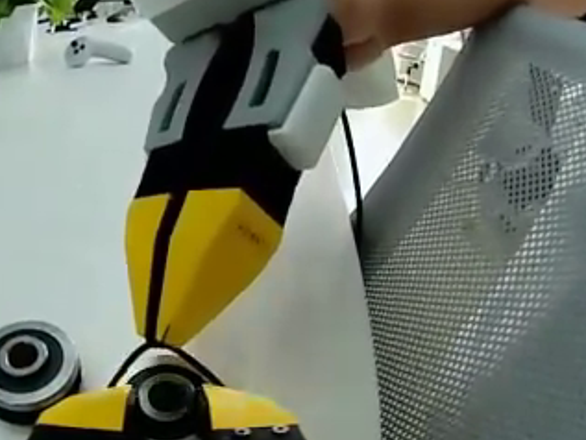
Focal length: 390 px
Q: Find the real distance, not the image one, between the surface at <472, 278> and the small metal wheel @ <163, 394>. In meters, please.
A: Around 0.157 meters.
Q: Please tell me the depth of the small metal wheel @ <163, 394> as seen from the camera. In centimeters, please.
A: Around 11.9 centimeters.
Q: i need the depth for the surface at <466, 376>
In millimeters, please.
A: Around 166 millimeters.
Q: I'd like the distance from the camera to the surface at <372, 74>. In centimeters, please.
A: Around 84.3 centimeters.
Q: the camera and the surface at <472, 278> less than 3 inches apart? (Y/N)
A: N.
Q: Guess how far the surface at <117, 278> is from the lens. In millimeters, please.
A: Around 185 millimeters.
